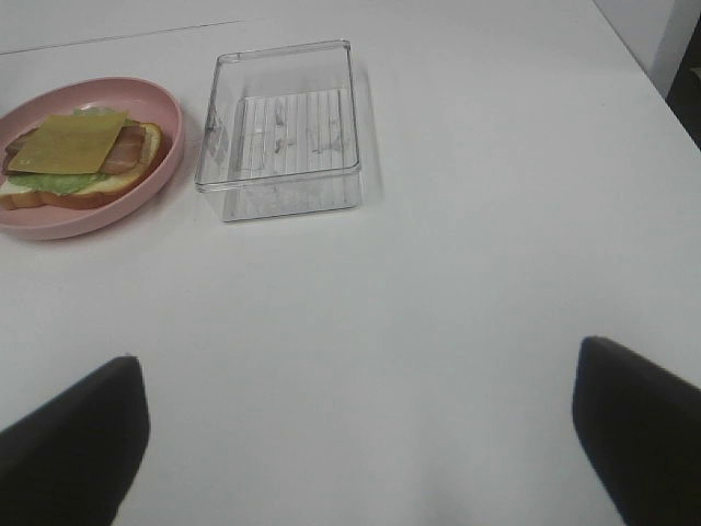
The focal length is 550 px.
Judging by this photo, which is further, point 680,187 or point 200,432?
point 680,187

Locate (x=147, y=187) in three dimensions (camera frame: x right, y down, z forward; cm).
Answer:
(-17.4, -4.8, 47.2)

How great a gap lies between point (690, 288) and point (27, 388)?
460mm

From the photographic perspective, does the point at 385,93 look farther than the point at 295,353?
Yes

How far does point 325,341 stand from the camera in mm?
382

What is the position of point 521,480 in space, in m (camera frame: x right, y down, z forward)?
(0.096, 0.133, 0.310)

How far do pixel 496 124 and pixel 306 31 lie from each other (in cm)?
27.0

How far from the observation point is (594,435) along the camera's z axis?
11.2 centimetres

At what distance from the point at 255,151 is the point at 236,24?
0.781ft

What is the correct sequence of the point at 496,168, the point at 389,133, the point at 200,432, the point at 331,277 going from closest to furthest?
the point at 200,432 → the point at 331,277 → the point at 496,168 → the point at 389,133

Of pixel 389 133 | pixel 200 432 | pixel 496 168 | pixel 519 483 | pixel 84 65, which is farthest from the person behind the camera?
pixel 84 65

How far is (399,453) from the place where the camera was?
32.7cm

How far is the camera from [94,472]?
98 mm

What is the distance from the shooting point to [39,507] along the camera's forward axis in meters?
0.08

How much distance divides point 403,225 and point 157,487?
25.2 centimetres

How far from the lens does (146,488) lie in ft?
1.09

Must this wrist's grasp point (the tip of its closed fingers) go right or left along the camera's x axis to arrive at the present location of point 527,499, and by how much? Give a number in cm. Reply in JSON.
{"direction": "right", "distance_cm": 9.7}

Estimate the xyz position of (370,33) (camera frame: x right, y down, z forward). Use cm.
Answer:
(2.3, -23.9, 62.5)

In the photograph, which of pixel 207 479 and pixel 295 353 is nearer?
pixel 207 479

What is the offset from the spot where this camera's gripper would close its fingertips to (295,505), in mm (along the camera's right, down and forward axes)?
(-32, 118, 195)

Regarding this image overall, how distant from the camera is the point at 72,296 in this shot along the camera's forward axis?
432 millimetres

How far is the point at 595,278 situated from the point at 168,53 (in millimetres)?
525

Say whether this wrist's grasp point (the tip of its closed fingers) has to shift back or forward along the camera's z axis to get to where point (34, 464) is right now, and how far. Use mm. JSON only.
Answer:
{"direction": "back", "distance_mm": 39}

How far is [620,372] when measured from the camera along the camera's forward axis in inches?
4.00

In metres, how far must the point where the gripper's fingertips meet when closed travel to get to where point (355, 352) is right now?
0.26

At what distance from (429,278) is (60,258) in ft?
1.00

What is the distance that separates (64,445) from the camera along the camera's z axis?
0.09 m
